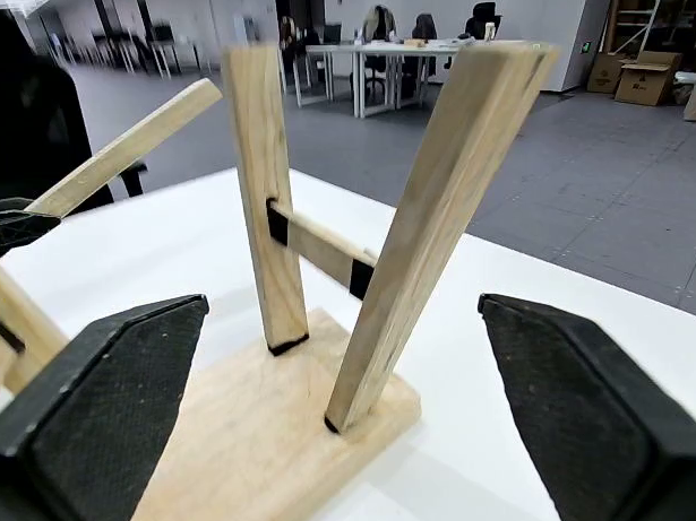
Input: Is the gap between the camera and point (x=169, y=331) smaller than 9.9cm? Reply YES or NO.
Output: YES
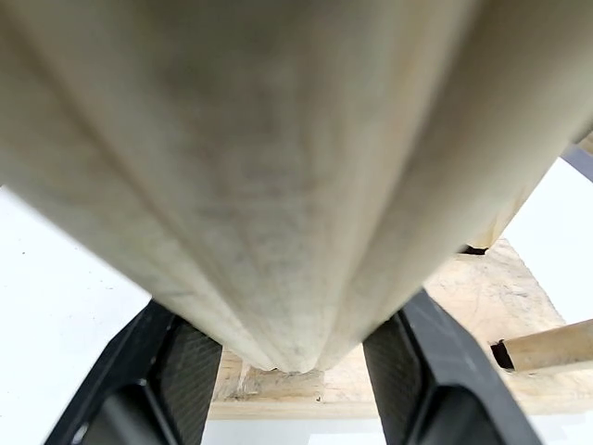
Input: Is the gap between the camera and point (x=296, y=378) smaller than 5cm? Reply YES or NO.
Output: NO
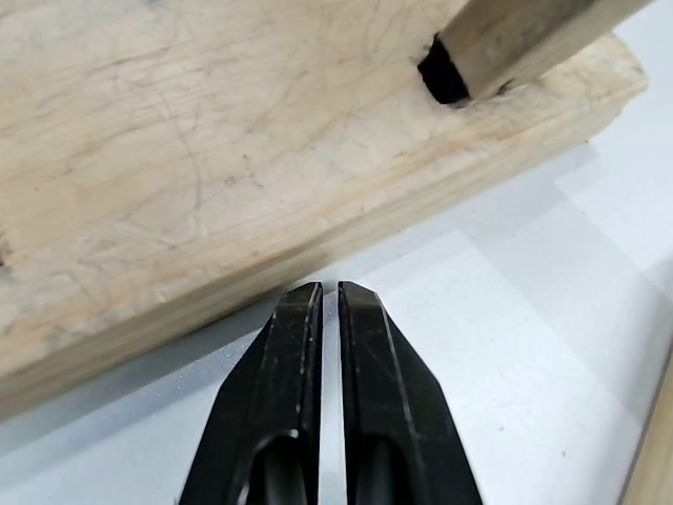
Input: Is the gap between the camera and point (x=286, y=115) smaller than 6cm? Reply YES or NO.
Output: NO
